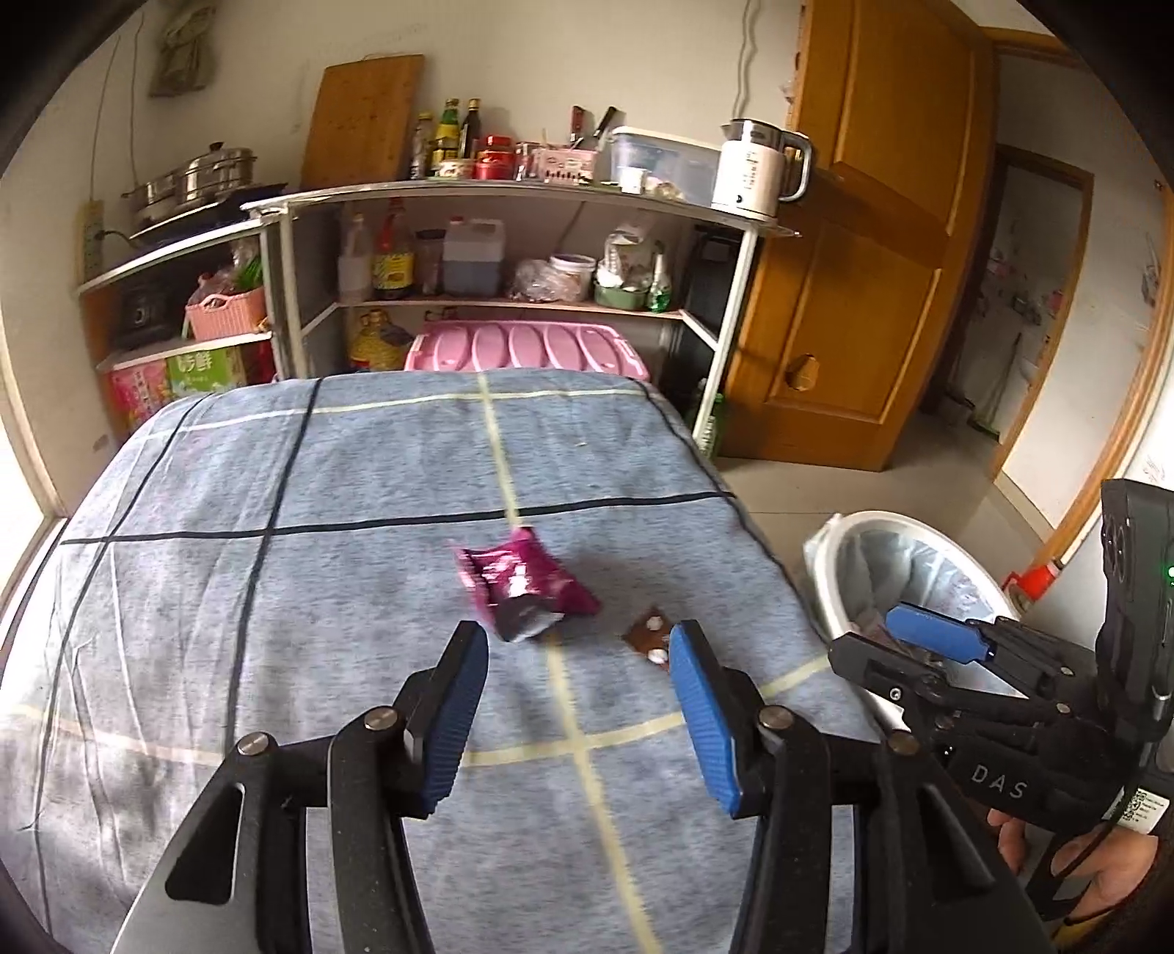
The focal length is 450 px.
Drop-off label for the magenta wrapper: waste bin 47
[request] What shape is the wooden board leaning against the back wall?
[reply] Roughly rectangular
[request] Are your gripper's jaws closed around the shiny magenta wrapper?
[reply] No, they aren't.
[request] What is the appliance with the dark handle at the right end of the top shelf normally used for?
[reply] It is an electric kettle, normally used for boiling water.
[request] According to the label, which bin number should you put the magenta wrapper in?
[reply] Waste bin 47
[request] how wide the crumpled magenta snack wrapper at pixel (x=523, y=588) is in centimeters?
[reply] Roughly 4.8 cm
